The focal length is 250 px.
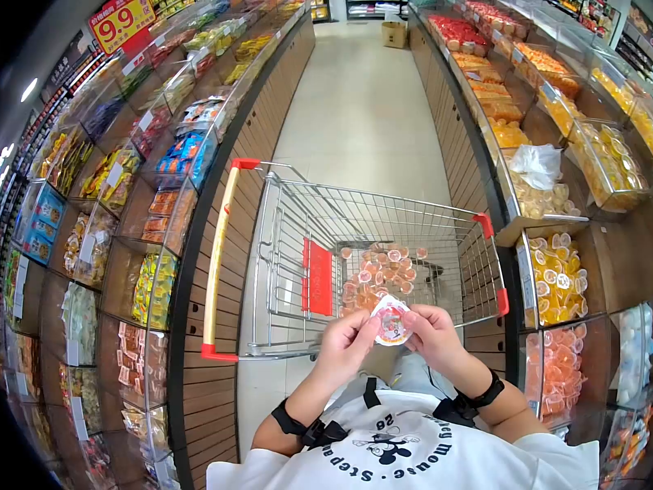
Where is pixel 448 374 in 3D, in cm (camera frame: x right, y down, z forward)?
(14.1, 15.7, 24.5)

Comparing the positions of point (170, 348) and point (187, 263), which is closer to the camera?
point (170, 348)

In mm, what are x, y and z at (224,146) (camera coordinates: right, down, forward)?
(-551, -508, 1177)

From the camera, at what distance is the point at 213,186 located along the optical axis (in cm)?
110.6

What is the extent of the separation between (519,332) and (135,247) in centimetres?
152.7

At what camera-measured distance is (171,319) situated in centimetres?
81.9

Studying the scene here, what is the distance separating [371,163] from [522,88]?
110.6cm

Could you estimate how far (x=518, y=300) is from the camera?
2.150ft

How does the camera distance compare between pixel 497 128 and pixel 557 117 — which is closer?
pixel 557 117

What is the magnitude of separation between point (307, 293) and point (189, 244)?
0.60m

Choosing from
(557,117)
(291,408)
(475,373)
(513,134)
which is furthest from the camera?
(513,134)

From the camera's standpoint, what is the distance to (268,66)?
4.918ft

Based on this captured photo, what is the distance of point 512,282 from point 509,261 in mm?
76

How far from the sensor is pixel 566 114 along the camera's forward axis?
489mm

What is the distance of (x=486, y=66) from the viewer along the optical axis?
0.97m

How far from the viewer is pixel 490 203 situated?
0.86 meters

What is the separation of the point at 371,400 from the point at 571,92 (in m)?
1.39

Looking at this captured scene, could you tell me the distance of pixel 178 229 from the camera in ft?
2.90

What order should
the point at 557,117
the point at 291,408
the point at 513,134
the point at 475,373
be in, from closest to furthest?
the point at 475,373, the point at 291,408, the point at 557,117, the point at 513,134

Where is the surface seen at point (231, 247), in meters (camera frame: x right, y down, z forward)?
(-0.526, 0.014, 1.326)

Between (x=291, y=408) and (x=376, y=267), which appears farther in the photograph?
(x=376, y=267)

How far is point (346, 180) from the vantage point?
1.63 meters

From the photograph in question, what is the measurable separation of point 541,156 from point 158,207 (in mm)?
1548
